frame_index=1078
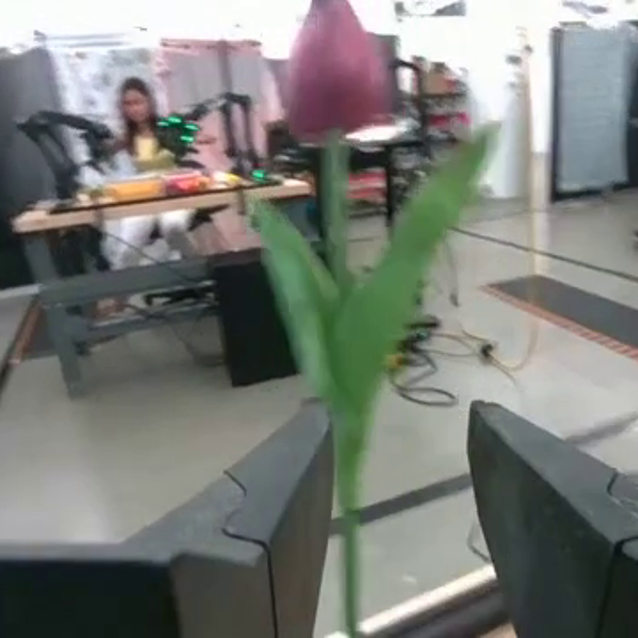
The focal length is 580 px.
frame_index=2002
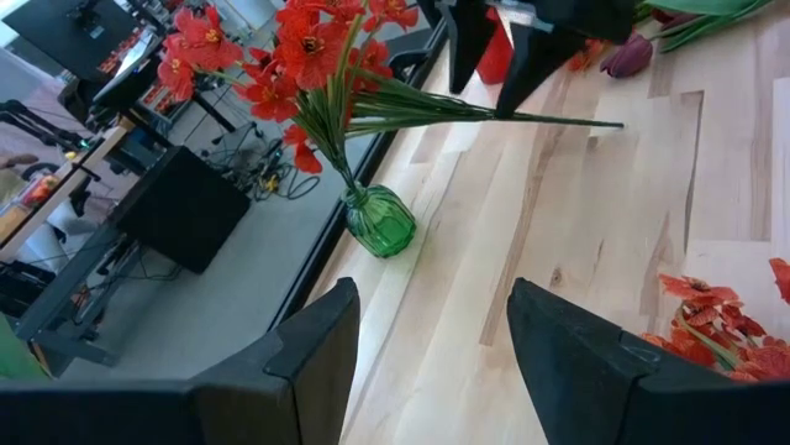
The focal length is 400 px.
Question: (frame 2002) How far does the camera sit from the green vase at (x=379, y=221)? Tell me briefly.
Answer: Approximately 0.409 m.

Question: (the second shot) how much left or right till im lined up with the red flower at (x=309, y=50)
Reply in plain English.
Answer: 0.065 m to the left to line up with the red flower at (x=309, y=50).

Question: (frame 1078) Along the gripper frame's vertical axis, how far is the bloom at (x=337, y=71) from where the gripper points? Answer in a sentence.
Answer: Jog 0.067 m up.

